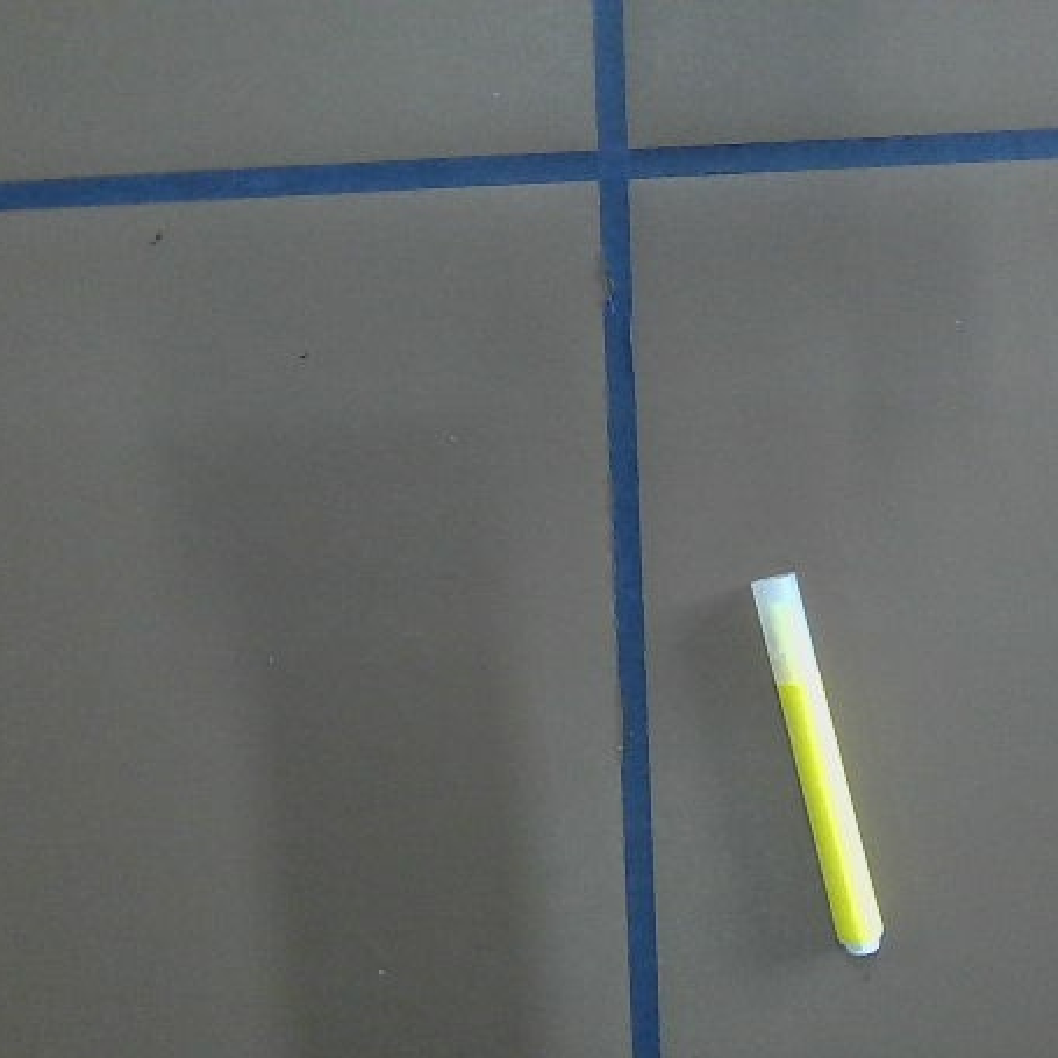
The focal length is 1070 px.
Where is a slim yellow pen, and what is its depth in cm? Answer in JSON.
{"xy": [780, 603], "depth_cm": 36.4}
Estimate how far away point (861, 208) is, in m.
0.365
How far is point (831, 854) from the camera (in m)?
0.365
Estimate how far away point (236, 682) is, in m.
0.376
